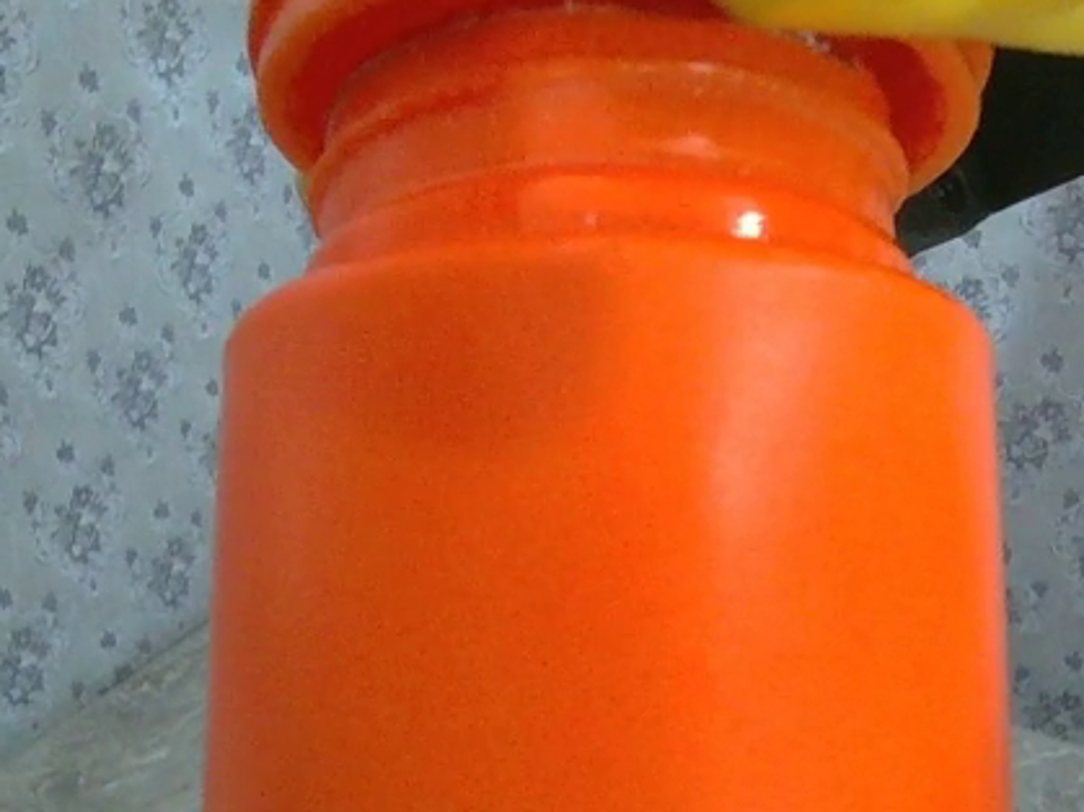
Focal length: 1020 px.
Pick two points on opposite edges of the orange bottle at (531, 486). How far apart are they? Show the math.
Physical size ≈ 4.6 cm
Opposite edges: (218, 486), (997, 486)
Size in the image = 997 − 218 = 779 px
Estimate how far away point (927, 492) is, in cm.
5.4
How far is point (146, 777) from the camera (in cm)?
55.1
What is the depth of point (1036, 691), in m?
0.67
